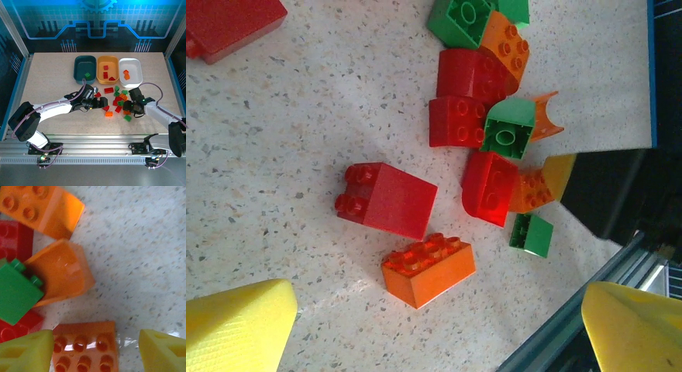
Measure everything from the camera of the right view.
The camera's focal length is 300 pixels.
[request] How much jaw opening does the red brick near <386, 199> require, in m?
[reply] 0.031m
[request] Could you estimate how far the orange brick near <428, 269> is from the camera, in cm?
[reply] 16.6cm
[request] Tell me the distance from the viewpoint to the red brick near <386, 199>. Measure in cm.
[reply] 14.8cm
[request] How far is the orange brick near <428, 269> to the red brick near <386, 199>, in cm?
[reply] 4.8cm
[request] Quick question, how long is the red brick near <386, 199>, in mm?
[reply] 48mm
